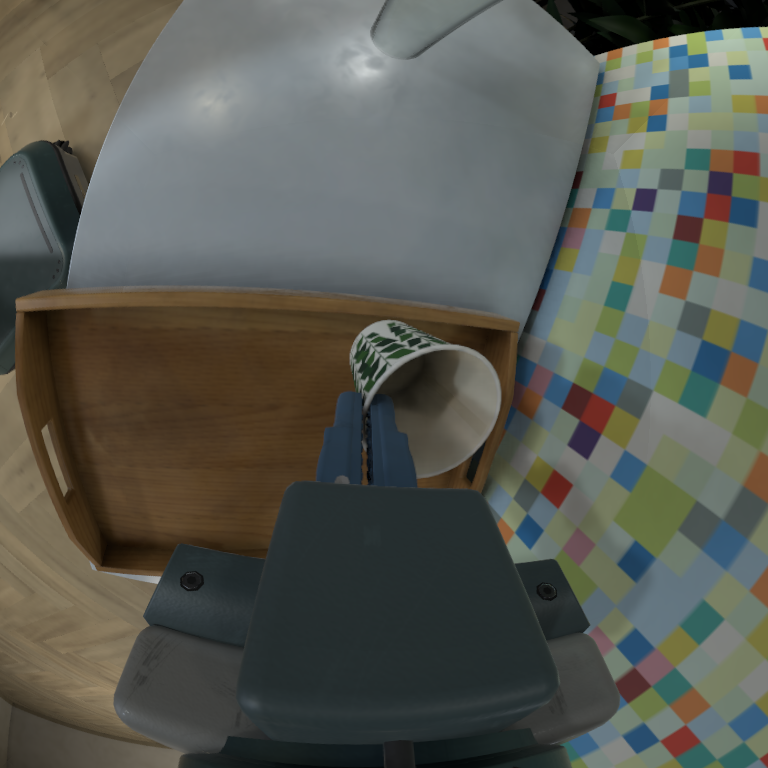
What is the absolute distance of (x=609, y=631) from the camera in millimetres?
199

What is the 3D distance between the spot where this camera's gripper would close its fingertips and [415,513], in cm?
12.5

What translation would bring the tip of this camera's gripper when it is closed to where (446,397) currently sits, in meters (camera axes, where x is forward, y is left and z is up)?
(0.047, -0.050, 0.003)

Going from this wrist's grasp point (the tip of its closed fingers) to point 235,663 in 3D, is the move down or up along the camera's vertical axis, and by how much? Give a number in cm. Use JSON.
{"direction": "down", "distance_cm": 2.9}

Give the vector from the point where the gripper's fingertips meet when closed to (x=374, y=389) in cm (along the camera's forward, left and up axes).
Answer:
(-2.0, -0.6, 1.0)

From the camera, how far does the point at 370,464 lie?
0.394ft

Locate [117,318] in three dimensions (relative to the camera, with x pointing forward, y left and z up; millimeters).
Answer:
(219, 223, 55)

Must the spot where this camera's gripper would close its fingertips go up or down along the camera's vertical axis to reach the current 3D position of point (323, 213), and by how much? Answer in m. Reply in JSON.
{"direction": "up", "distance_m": 0.155}

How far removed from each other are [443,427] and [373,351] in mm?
65

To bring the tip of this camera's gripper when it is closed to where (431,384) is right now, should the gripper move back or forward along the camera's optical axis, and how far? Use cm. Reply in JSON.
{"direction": "forward", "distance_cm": 6.3}

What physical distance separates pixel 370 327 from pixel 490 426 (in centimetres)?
10.0

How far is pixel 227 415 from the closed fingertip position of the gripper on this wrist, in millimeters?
179

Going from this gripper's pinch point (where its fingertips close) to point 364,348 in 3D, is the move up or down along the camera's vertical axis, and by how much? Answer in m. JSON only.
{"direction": "up", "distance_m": 0.033}

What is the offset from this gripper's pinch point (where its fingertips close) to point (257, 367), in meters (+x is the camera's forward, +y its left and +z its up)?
(0.113, 0.100, 0.026)

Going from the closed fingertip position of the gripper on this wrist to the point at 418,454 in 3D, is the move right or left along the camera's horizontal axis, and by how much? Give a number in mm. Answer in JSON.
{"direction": "right", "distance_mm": 30}

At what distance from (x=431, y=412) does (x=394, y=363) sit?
0.08 m

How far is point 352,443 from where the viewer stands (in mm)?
120

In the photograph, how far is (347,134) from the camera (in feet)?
0.77

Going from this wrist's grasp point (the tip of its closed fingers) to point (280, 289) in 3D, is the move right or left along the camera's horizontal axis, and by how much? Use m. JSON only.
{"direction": "left", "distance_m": 0.076}

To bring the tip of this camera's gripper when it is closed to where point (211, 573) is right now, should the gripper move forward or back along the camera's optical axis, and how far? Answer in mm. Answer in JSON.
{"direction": "back", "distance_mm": 118}
